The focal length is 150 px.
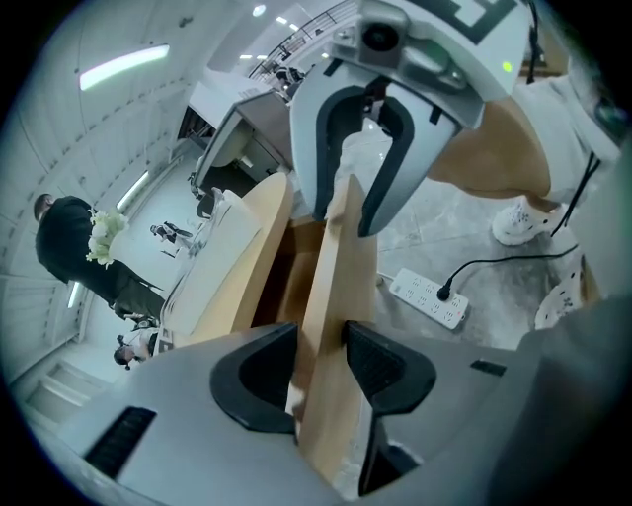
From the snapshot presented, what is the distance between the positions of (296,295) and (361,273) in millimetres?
121

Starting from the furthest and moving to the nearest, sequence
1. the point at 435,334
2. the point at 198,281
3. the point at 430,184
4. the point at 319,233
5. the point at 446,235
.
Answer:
the point at 430,184
the point at 446,235
the point at 435,334
the point at 319,233
the point at 198,281

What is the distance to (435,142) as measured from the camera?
0.208 ft

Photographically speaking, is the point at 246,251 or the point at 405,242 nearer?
the point at 246,251

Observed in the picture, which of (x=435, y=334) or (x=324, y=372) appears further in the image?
(x=435, y=334)

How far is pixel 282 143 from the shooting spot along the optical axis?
69.7 cm

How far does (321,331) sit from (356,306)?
0.146 feet

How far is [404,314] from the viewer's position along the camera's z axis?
391mm

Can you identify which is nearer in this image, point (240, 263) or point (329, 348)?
point (329, 348)

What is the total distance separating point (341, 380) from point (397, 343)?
0.239 ft

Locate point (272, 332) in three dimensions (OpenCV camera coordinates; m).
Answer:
(-0.026, 0.045, 0.074)

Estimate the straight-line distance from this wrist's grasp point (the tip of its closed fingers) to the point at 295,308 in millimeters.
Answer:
110

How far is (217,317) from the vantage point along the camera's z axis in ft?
0.364

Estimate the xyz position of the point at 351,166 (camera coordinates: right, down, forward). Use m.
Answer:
(0.227, -0.603, 0.971)

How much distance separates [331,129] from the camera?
0.275 feet

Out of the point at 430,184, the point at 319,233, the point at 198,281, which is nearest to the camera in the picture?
the point at 198,281

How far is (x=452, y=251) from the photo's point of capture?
0.387m

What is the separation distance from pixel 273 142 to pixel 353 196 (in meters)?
0.750

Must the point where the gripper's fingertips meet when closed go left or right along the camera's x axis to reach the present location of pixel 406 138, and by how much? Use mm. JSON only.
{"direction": "right", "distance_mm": 43}

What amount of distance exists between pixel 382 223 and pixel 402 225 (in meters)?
0.543

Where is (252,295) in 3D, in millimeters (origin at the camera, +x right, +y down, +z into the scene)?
(-51, 34, 106)

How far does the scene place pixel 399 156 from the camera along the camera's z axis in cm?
7.4

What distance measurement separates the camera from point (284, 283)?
0.235 m

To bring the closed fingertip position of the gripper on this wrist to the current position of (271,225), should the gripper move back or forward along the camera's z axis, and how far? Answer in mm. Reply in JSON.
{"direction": "forward", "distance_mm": 25}

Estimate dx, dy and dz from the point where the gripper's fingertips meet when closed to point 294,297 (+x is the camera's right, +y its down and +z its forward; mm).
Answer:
(-45, 18, 106)

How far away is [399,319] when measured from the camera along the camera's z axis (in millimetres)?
393

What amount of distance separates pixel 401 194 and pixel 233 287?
0.484 feet
